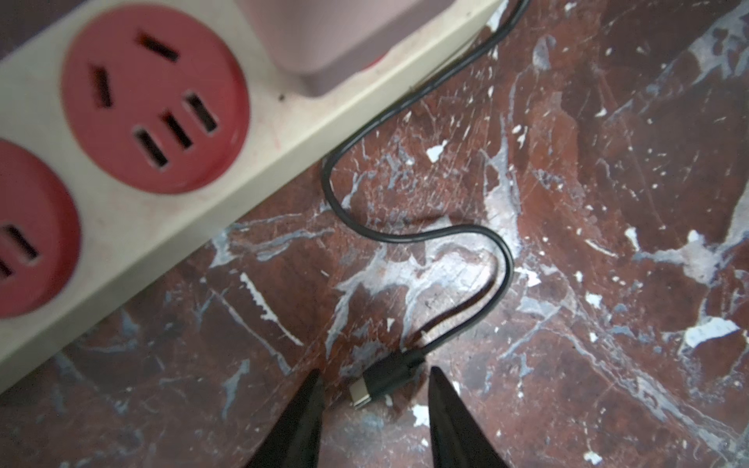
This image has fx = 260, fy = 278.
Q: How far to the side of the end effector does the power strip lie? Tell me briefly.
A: Should be 53 mm left.
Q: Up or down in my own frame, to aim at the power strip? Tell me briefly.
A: Up, in the image.
